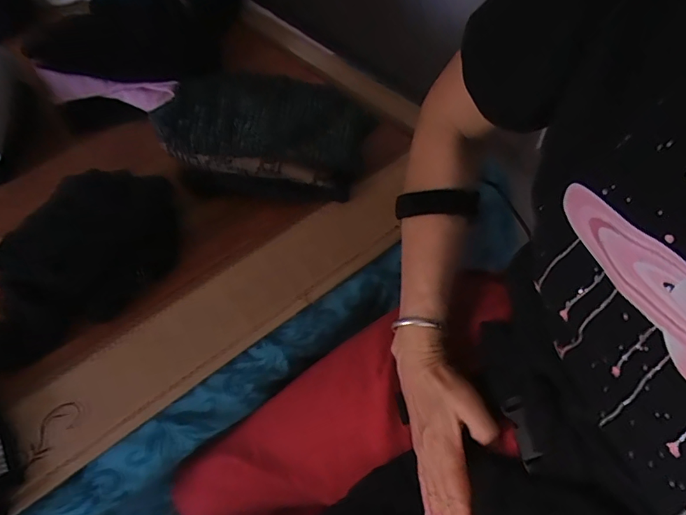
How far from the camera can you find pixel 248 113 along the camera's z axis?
60.5cm

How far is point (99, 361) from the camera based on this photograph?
53.6cm

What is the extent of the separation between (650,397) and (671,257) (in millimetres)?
75

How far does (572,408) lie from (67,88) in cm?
92.4

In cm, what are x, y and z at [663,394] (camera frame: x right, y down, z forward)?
(15.4, 6.6, 22.2)

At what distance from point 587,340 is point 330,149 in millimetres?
451

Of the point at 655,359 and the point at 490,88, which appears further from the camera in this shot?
the point at 490,88

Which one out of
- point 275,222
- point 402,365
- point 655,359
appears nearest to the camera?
point 655,359

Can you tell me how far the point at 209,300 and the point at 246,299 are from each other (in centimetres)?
4.5

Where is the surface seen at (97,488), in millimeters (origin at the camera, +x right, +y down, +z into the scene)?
(-254, 238, 475)

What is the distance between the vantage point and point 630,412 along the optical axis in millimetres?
245

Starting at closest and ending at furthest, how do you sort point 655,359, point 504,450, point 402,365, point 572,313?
point 655,359, point 572,313, point 504,450, point 402,365

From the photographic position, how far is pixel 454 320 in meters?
0.448

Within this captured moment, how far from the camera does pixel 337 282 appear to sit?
1.945ft

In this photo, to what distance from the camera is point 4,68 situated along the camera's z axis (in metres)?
0.772

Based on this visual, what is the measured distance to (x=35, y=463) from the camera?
478 mm

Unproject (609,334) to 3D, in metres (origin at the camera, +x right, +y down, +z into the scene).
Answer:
(0.141, 0.041, 0.243)

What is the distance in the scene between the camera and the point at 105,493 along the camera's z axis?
47.6 centimetres

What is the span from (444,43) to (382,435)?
4.657 ft

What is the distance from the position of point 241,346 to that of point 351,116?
0.347 metres

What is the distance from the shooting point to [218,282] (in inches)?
23.14

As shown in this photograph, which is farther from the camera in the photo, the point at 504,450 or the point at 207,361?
the point at 207,361

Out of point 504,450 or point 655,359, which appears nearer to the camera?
point 655,359
